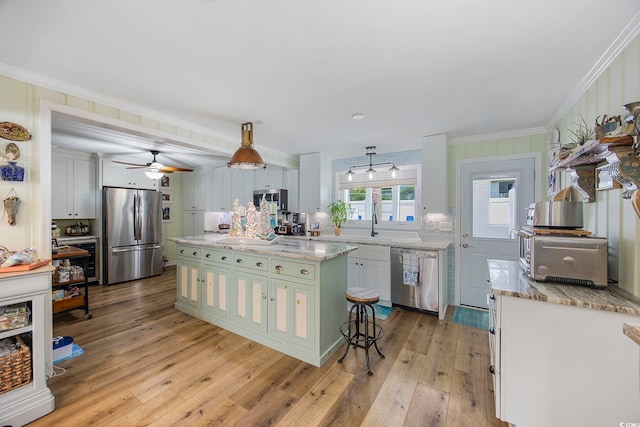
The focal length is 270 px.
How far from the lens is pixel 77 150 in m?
4.80

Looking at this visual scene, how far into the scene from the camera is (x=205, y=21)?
153 cm

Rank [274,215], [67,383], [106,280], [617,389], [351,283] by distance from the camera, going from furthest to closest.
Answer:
1. [106,280]
2. [351,283]
3. [274,215]
4. [67,383]
5. [617,389]

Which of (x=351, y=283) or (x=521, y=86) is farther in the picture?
(x=351, y=283)

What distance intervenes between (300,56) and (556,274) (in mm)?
2254

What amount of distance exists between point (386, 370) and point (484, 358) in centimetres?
99

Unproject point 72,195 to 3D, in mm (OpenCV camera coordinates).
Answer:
(-4536, -330, 4859)

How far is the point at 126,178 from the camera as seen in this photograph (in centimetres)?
529

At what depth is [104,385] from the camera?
2.12 meters

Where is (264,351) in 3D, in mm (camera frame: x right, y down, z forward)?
(-555, 1380, 2652)

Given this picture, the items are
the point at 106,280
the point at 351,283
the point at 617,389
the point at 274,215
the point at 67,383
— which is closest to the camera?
the point at 617,389

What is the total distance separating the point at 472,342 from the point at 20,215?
4261 millimetres

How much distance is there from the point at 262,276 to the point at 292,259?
1.48 feet

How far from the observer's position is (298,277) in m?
2.51

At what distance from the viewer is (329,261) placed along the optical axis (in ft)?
8.36

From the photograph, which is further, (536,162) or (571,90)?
(536,162)

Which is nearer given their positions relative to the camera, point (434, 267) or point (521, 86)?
point (521, 86)

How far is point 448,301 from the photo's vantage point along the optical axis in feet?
12.9

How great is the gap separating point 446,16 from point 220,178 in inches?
224

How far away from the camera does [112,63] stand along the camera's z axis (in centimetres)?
199

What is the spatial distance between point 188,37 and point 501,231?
13.3ft

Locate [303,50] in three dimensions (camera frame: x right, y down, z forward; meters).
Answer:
(-0.11, -1.11, 1.80)

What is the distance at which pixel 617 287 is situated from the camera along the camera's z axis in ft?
5.50
